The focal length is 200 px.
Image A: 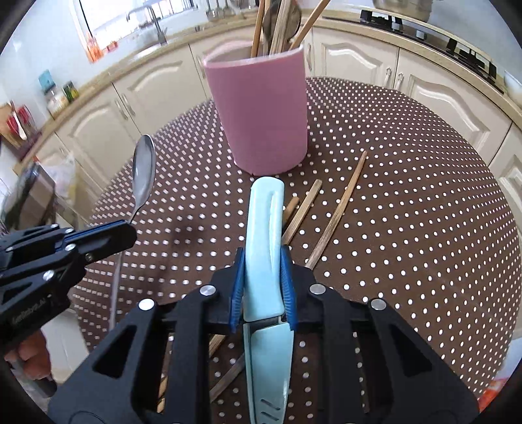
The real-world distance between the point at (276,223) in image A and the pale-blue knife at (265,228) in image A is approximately 0.8 cm.
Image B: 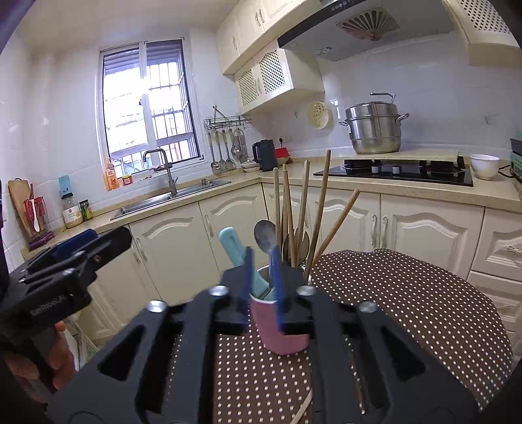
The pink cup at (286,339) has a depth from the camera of 21.0 cm.
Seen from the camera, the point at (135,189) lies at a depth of 138.0 cm.
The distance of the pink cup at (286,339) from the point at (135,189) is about 158.7 cm.
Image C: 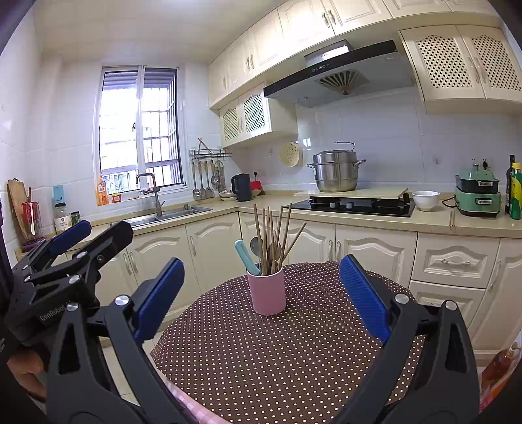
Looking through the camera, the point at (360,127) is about 122.5 cm away.
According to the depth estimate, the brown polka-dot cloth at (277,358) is 27.9 cm from the camera.
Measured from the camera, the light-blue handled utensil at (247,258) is 43.4 cm away.
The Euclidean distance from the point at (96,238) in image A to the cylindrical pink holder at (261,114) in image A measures 14.2 cm.
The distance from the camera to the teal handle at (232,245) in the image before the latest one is 23.0 cm.
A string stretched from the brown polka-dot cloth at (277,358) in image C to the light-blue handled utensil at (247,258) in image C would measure 22.8 cm.
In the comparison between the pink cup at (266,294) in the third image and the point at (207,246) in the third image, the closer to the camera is the pink cup at (266,294) in the third image.
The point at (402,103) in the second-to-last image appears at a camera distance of 83.9 cm.
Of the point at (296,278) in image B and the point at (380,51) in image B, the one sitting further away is the point at (380,51) in image B.
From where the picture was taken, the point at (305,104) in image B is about 146.6 cm away.
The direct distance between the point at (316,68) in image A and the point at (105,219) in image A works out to 93.8 cm.
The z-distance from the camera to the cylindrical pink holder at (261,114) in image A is 13.8 cm.
